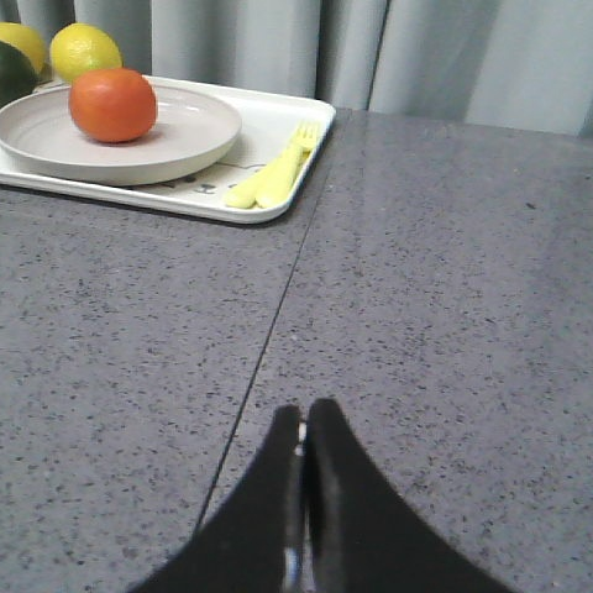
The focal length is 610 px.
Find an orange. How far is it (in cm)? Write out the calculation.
Position in the image: (113, 104)
Opposite edges: (69, 105), (156, 105)
Size in the image = 156 - 69 = 87 px
Real size ≈ 6.8 cm
Depth = focal length × real size / size in the image = 610 × 6.8 / 87 = 47.7 cm
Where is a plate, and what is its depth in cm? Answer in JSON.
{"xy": [195, 130], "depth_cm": 55.9}
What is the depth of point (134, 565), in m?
0.216
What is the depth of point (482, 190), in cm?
50.9
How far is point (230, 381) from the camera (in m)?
0.295
